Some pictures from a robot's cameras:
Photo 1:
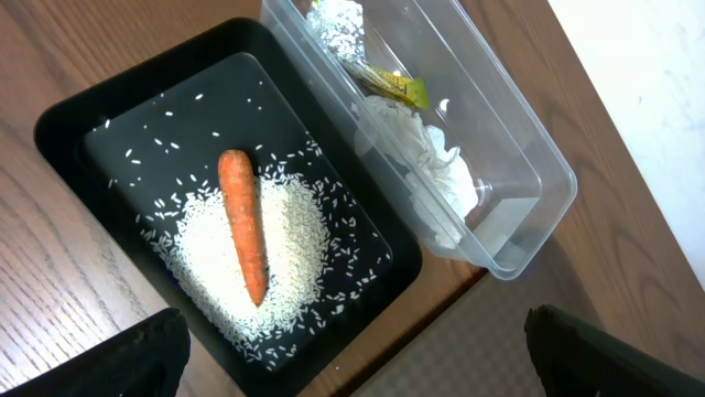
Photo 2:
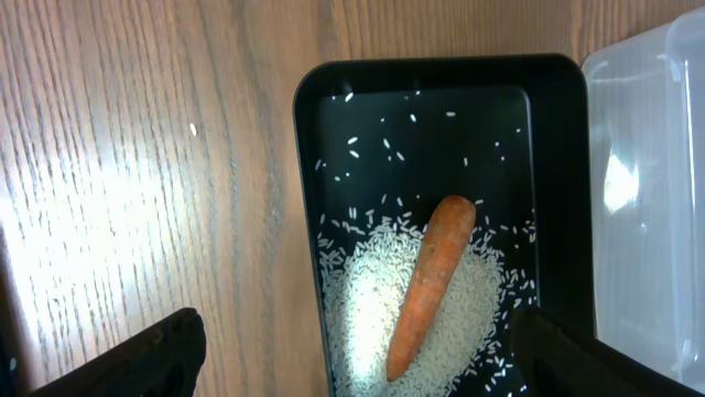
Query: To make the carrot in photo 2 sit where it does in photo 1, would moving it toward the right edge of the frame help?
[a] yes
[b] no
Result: [b] no
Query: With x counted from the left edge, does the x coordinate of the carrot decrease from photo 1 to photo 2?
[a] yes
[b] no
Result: [b] no
